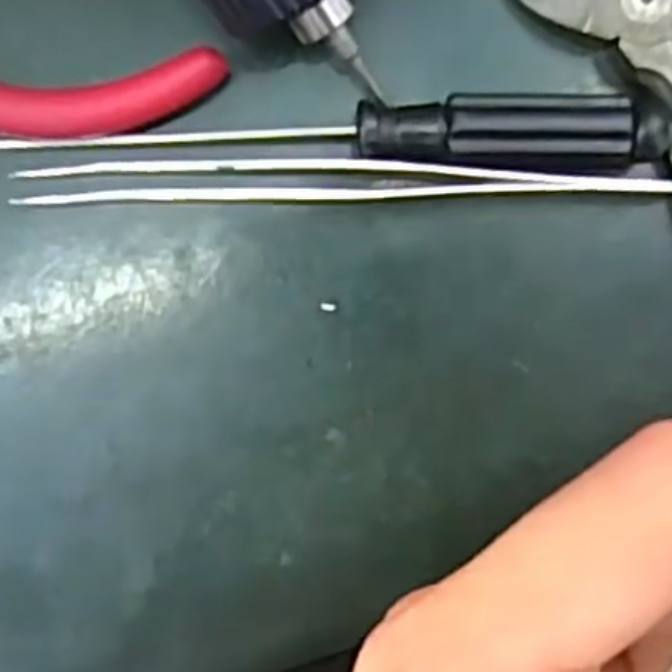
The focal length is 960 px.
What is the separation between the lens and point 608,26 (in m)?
0.184

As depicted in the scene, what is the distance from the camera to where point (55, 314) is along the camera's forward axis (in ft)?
0.636

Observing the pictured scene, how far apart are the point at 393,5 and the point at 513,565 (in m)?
0.124

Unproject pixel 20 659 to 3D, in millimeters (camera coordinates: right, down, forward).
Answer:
(-64, 66, 196)

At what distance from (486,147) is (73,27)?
0.086 meters

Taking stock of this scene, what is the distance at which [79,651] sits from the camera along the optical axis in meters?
0.196

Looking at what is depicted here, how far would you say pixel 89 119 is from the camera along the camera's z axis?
184 millimetres

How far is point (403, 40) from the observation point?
19.5 cm

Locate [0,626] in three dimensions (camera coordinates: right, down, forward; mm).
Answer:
(-68, 59, 196)

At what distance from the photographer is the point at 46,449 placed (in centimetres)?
19.6

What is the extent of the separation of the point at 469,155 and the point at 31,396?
0.100 metres

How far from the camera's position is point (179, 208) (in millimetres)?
194

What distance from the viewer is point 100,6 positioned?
0.192m

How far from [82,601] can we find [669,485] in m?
0.132

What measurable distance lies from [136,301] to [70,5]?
0.060m

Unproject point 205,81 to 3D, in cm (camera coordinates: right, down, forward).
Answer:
(-2.5, -4.9, 18.4)

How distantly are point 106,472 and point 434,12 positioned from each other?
0.115m

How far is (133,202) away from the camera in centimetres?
19.3
